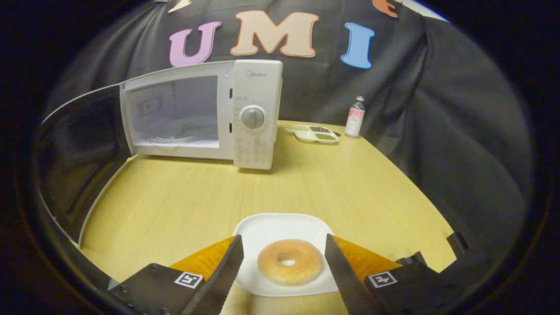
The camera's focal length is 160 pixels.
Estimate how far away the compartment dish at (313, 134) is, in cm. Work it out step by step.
Physical span: about 16.0 cm
Edge pixels: (292, 132), (337, 136)
Span in the image = sqrt((337 - 292)^2 + (136 - 132)^2) = 45 px
Depth = focal length * physical span / span in the image = 160 * 16.0 / 45 = 56.9 cm
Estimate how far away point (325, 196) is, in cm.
30.6
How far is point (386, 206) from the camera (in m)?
0.29
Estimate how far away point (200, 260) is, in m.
0.09
